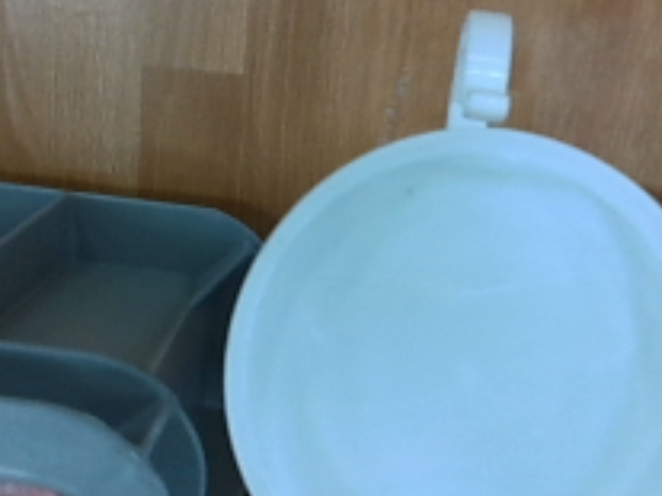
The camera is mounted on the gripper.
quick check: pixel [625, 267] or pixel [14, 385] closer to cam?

pixel [625, 267]

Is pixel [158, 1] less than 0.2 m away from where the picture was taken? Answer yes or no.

no

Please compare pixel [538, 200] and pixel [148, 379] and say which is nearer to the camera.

pixel [538, 200]

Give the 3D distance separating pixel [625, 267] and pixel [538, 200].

approx. 0.015 m

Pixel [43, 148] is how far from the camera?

approx. 0.269 m

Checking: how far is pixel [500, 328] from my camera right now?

approx. 0.138 m

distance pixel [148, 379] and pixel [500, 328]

approx. 0.069 m

